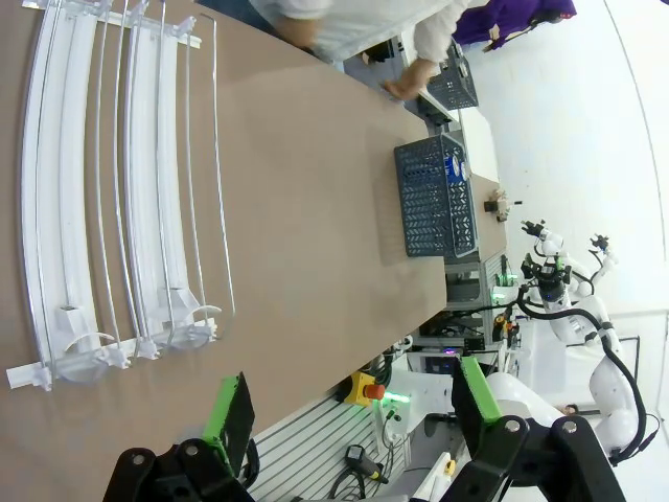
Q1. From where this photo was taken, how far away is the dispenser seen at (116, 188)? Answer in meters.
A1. 0.324 m

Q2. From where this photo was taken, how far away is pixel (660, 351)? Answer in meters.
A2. 3.113 m

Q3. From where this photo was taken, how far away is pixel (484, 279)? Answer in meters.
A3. 2.529 m

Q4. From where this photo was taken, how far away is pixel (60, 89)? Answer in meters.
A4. 0.261 m

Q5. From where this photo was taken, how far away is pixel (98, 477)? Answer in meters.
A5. 0.279 m

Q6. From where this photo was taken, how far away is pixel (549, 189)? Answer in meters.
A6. 3.635 m

